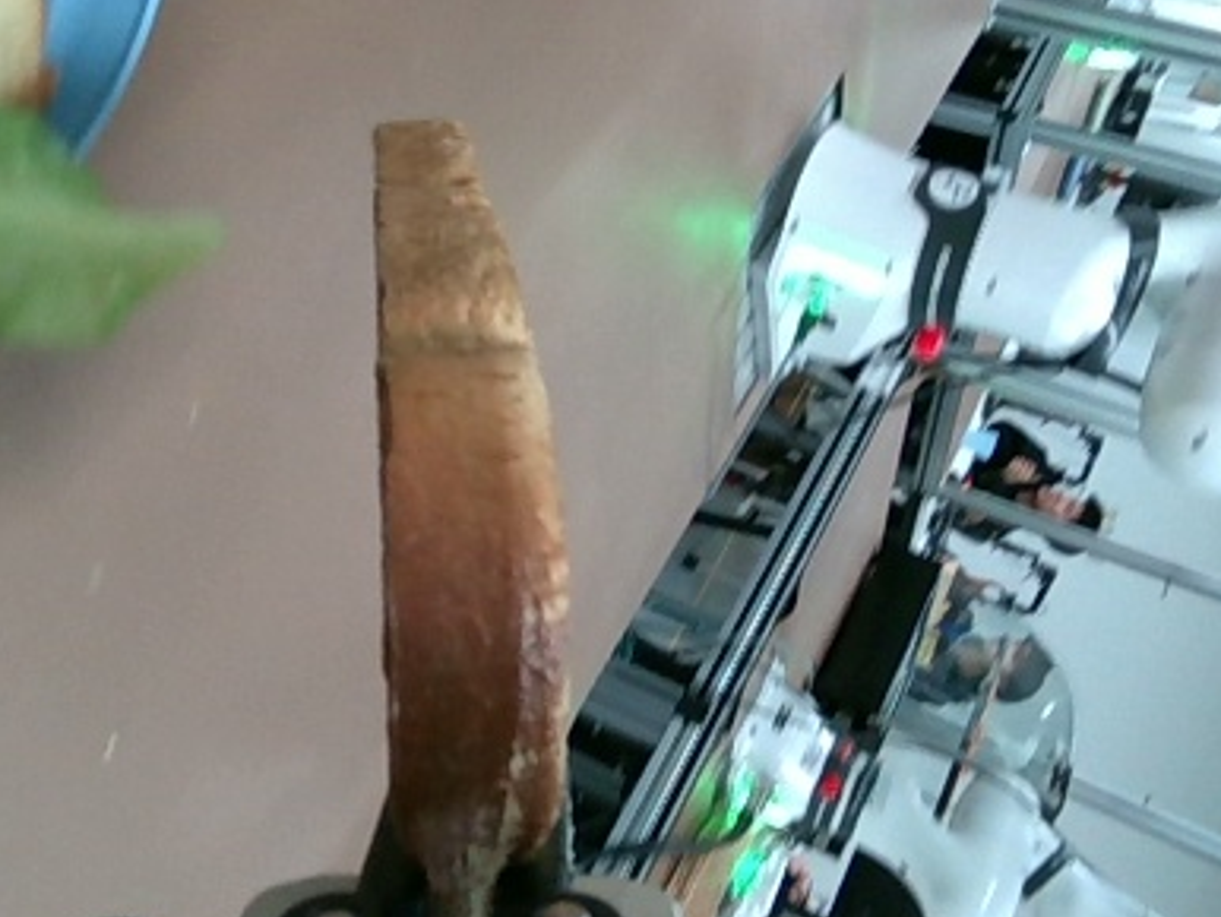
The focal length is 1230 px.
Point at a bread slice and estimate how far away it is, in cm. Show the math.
Location: (469, 466)
Endpoints: (387, 606), (564, 601)
Size in pixels = √((564 − 387)² + (606 − 601)²) = 177 px
Actual size ≈ 1.6 cm
Depth = focal length × actual size ÷ size in pixels = 1230 × 1.6 ÷ 177 = 11.1 cm
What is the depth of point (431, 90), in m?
0.48
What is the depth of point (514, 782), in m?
0.12
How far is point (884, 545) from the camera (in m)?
2.51
